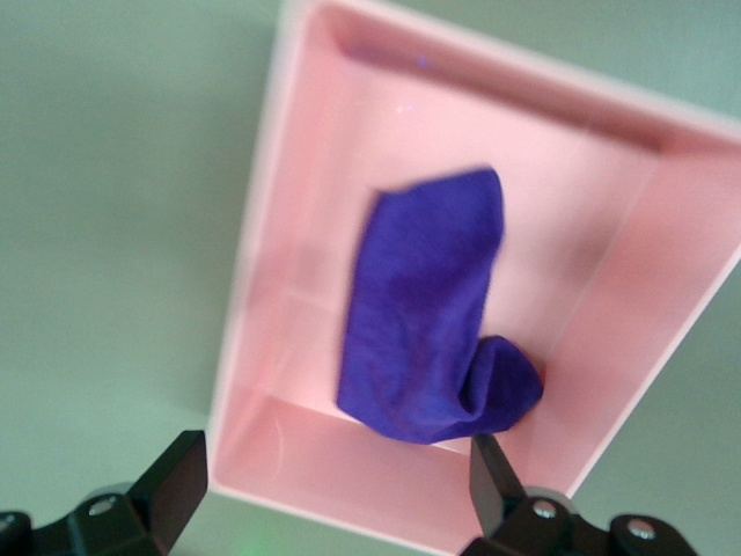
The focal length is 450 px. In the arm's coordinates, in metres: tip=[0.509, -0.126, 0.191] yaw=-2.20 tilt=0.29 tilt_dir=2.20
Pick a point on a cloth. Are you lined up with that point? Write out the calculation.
Cloth: at (428, 319)
Going straight down, the gripper lands at: (378, 264)
Offset right in the picture ≈ 0.038 m
Offset up in the picture ≈ -0.035 m
Picture right, in the arm's axes = (cos(yaw), sin(yaw)) = (cos(-2.20), sin(-2.20)) = (-0.589, -0.808)
Picture up, in the arm's axes = (-sin(yaw), cos(yaw)) = (0.808, -0.589)
Move = offset right * picture right + offset up * picture up = 0.038 * (-0.589, -0.808) + (-0.035) * (0.808, -0.589) = (-0.051, -0.010) m
New position = tip + move = (0.509, -0.126) + (-0.051, -0.010) = (0.458, -0.136) m
Distance to move = sqrt((-0.051)^2 + (-0.010)^2) = 0.052 m
Lined up (within 0.02 m)? 0.052 >= 0.02, so no
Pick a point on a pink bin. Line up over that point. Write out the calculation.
Pink bin: at (272, 243)
Going straight down, the gripper lands at: (378, 264)
Offset right in the picture ≈ -0.061 m
Offset up in the picture ≈ 0.033 m
Picture right, in the arm's axes = (cos(yaw), sin(yaw)) = (cos(-2.20), sin(-2.20)) = (-0.589, -0.808)
Picture up, in the arm's axes = (-sin(yaw), cos(yaw)) = (0.808, -0.589)
Move = offset right * picture right + offset up * picture up = -0.061 * (-0.589, -0.808) + 0.033 * (0.808, -0.589) = (0.063, 0.030) m
New position = tip + move = (0.509, -0.126) + (0.063, 0.030) = (0.572, -0.096) m
Distance to move = sqrt(0.063^2 + 0.030^2) = 0.070 m
Lined up before the move (within 0.02 m)? 0.070 >= 0.02, so no
